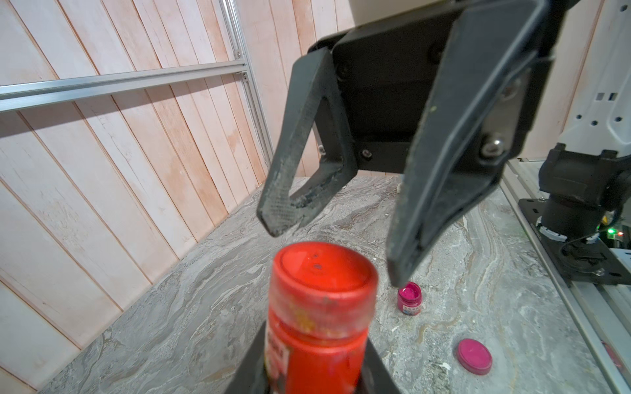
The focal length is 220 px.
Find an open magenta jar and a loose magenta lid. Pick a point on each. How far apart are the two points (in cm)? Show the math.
Open magenta jar: pixel (409, 298), depth ≈ 31.8 cm
Loose magenta lid: pixel (474, 356), depth ≈ 25.6 cm
Difference in the image plane ≈ 6.1 cm
Depth difference = 31.8 - 25.6 = 6.2 cm
Total distance = sqrt(difference in the image plane^2 + depth difference^2) = sqrt(6.1^2 + 6.2^2) = 8.7 cm
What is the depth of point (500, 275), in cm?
33.7
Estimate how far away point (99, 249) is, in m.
0.416
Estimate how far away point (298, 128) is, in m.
0.091
